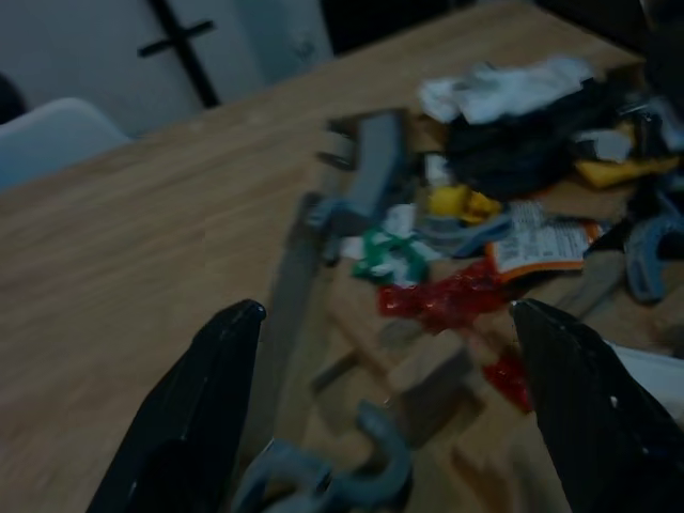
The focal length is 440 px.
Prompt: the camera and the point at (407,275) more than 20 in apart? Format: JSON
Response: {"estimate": false}

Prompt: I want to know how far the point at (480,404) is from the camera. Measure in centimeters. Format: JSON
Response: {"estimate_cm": 19.3}

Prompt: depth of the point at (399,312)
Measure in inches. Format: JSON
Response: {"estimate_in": 9.4}

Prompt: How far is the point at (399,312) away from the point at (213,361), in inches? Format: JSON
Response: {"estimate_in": 6.7}

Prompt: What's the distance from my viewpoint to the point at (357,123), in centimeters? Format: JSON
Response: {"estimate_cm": 34.1}

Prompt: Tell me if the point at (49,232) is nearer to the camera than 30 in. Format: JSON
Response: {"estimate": true}

